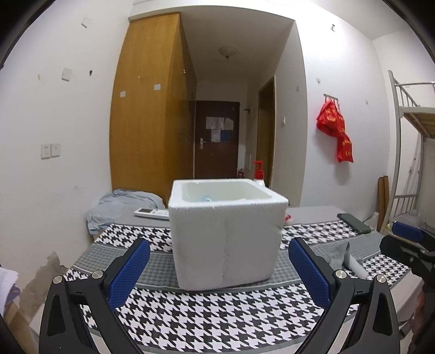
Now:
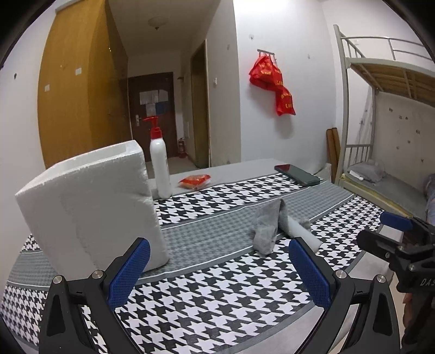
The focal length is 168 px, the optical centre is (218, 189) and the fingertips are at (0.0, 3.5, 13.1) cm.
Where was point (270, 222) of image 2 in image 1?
[339, 257]
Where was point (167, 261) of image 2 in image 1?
[269, 276]
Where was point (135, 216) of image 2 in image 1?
[270, 241]
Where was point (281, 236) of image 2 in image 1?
[343, 267]
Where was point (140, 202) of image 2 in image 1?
[277, 233]
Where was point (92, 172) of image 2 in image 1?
[257, 208]
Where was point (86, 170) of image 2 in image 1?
[254, 206]
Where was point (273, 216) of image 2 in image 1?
[341, 253]
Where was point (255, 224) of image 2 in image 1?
[330, 257]
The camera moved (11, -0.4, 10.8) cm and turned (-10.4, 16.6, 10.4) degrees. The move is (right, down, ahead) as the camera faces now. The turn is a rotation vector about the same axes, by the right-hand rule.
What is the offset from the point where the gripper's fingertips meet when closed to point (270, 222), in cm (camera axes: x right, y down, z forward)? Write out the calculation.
In image 1: (339, 257)
Lens distortion: too large to triangulate
Depth ≈ 25.4 cm
Right of the camera ≈ 8.2 cm
Down from the camera ≈ 5.2 cm
Offset = (right, down, depth) - fingertips = (8.2, 5.2, 25.4) - (0.0, 3.5, 13.1) = (8.2, 1.7, 12.3) cm
Would the fingertips close on that exact spot? no
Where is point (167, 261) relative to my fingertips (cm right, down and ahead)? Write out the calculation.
In image 1: (269, 276)
Lens distortion: too large to triangulate
Depth ≈ 21.6 cm
Right of the camera ≈ -7.4 cm
Down from the camera ≈ 10.3 cm
Offset = (right, down, depth) - fingertips = (-7.4, 10.3, 21.6) - (0.0, 3.5, 13.1) = (-7.4, 6.8, 8.5) cm
Would the fingertips close on that exact spot? no
